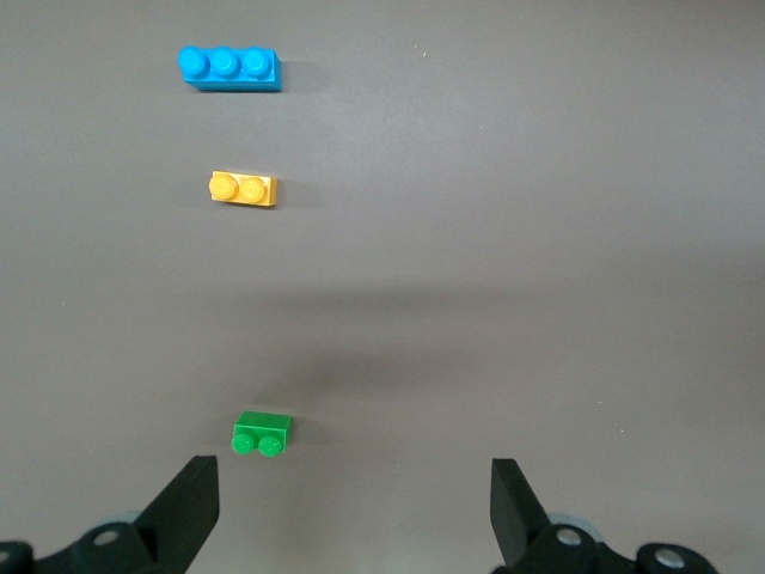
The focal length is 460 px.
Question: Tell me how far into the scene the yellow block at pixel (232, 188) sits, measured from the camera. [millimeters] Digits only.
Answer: 486

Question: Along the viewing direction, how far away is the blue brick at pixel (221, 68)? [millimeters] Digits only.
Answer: 457

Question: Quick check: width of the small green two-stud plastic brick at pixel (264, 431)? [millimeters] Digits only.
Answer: 66

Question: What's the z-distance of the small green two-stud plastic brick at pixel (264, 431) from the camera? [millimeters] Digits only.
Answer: 553

